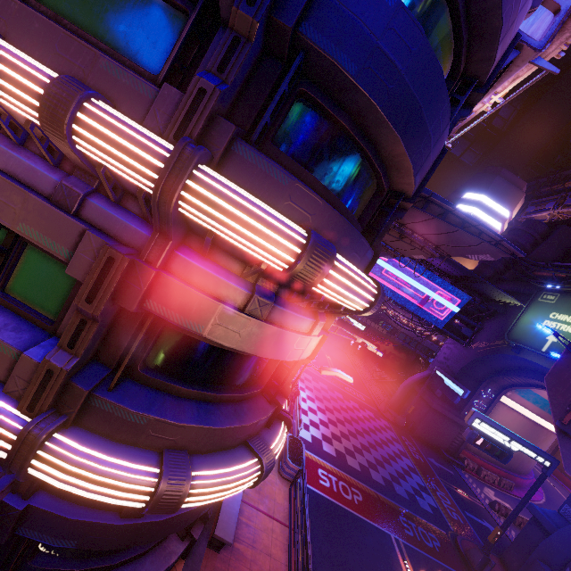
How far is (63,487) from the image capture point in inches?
173

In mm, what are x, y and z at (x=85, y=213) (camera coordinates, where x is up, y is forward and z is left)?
(1183, 4703, 3300)

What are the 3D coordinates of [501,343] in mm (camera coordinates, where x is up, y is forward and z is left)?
(-5415, 26453, -20047)

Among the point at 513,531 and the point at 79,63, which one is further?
the point at 513,531

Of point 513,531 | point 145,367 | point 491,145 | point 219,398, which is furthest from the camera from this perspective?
point 491,145

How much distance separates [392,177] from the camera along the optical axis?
6305 mm

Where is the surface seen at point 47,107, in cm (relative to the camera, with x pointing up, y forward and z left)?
(229, 367, 305)

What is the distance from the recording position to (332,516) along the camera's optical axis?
13203mm

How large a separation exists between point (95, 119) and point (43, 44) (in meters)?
1.77

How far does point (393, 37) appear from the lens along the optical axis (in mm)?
4355

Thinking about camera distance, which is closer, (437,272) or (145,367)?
(145,367)

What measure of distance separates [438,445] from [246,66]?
36.4m

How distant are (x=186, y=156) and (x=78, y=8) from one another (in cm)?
381

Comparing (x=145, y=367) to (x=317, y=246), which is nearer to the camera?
(x=317, y=246)

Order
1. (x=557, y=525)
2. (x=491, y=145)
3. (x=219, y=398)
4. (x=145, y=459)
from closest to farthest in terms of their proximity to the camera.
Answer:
(x=145, y=459), (x=219, y=398), (x=557, y=525), (x=491, y=145)

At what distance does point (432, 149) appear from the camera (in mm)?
5988

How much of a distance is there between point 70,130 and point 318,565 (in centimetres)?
1474

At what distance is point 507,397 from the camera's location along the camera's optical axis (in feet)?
98.3

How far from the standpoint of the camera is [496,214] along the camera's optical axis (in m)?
51.0

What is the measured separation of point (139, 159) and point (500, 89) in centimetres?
1286

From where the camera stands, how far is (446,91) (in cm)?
525

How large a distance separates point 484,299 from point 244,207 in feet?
103

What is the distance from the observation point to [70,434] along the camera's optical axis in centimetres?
460
